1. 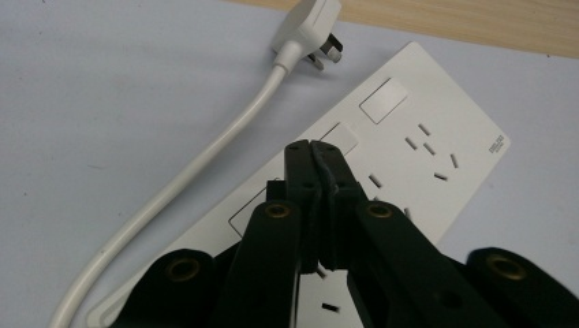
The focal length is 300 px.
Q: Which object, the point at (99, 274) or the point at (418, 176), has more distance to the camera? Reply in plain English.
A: My answer is the point at (418, 176).
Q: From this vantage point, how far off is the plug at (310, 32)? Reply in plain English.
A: 6.0 inches from the camera.
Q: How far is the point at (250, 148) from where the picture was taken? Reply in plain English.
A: It's roughly 6.4 inches from the lens.
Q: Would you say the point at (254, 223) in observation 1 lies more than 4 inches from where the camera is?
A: No.
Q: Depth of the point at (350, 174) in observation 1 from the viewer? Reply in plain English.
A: About 3.3 inches from the camera.
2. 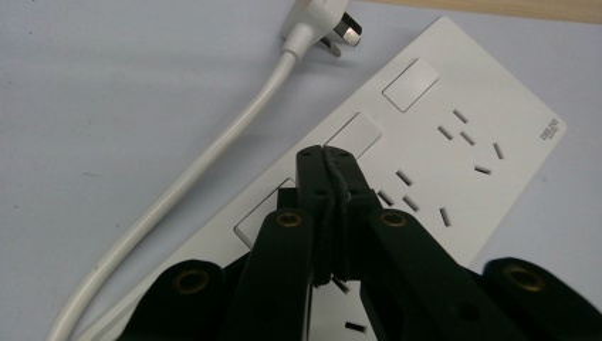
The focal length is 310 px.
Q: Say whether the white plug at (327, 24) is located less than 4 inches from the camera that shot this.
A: No.
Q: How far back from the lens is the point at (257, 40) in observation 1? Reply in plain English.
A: About 7.1 inches from the camera.
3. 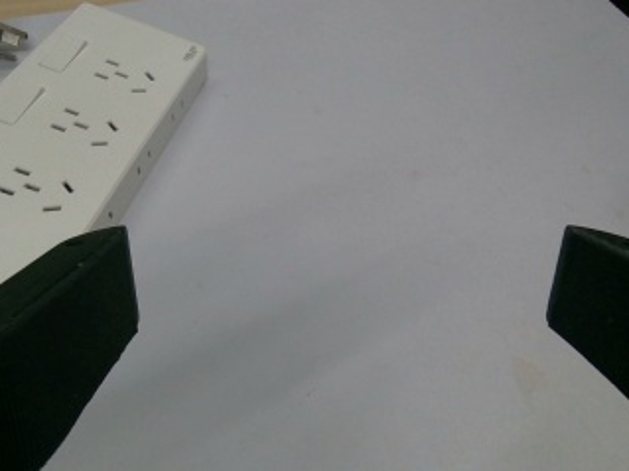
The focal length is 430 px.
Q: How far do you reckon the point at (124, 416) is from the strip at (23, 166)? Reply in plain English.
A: That's roughly 5.2 inches.
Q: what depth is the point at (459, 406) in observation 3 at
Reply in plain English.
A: Estimated at 8.8 inches.
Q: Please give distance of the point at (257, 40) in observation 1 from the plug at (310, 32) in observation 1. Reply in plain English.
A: Close to 1.7 inches.
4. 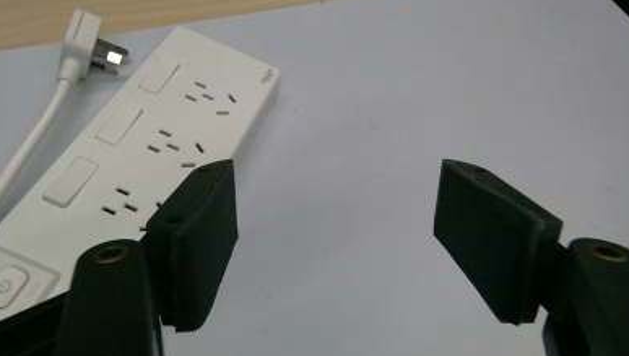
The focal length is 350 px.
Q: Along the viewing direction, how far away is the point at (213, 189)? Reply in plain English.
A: Close to 3.5 inches.
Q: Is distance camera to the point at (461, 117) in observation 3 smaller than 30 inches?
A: Yes.
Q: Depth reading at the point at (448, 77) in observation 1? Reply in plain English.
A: It's roughly 6.8 inches from the lens.
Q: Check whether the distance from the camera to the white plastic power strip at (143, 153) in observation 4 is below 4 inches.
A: No.
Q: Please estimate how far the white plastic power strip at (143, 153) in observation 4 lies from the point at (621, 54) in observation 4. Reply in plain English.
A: Around 20.3 inches.
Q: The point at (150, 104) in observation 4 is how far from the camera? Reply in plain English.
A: About 8.8 inches.
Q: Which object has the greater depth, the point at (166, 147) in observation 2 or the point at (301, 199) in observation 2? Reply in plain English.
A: That's the point at (166, 147) in observation 2.
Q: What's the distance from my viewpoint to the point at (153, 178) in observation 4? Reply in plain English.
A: The point at (153, 178) in observation 4 sits about 8.0 inches away.
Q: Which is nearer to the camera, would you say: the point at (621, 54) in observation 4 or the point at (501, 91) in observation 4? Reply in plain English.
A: Should be the point at (501, 91) in observation 4.
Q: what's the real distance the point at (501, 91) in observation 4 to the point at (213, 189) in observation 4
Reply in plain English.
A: Around 12.9 inches.
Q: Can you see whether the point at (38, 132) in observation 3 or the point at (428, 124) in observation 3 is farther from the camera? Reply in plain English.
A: Farther: the point at (428, 124) in observation 3
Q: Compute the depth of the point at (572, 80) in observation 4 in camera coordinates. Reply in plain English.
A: The point at (572, 80) in observation 4 sits about 14.4 inches away.
